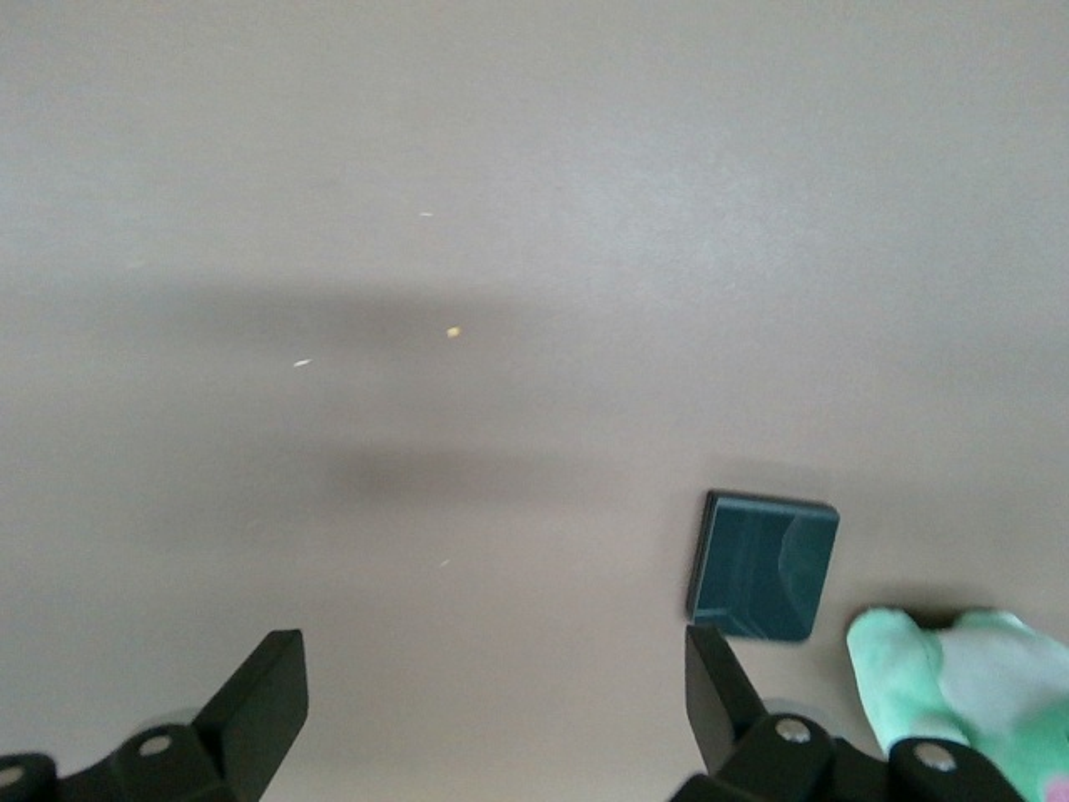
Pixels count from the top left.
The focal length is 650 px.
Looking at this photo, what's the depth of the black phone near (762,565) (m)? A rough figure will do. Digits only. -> 0.36
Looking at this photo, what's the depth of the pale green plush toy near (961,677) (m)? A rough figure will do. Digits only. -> 0.31
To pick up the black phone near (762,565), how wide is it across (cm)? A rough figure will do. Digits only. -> 7
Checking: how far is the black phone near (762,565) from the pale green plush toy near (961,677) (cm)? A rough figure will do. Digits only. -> 10
